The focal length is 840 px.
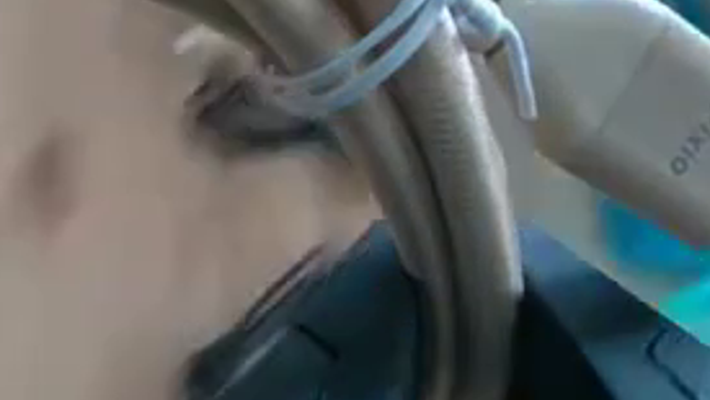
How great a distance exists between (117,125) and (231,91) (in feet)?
0.173

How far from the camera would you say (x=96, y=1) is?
0.363 metres

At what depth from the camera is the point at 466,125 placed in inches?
3.25

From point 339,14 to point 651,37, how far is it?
0.032 meters

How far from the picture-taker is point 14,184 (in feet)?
1.059

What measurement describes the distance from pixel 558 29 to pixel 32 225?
0.279 meters

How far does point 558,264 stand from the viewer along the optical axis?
0.292ft

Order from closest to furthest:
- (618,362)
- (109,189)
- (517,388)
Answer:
(618,362), (517,388), (109,189)

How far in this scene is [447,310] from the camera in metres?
0.089

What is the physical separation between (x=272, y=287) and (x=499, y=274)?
277mm

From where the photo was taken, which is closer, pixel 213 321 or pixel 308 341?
pixel 308 341

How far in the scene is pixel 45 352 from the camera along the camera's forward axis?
310 mm

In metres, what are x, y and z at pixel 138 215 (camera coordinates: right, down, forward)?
(-0.087, 0.005, 0.341)

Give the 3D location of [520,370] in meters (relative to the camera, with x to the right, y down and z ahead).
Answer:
(0.017, 0.017, 0.087)

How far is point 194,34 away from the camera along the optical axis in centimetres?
37.6

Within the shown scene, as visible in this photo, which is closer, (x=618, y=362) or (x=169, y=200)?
(x=618, y=362)

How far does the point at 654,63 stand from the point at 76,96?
301mm

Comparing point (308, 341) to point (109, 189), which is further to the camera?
point (109, 189)

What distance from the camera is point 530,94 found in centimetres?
8.3

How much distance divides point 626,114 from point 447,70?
2.0cm

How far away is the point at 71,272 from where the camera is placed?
323mm

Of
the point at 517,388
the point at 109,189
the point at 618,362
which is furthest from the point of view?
the point at 109,189

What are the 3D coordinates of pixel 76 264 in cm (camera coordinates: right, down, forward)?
(-10.5, 2.4, 32.4)
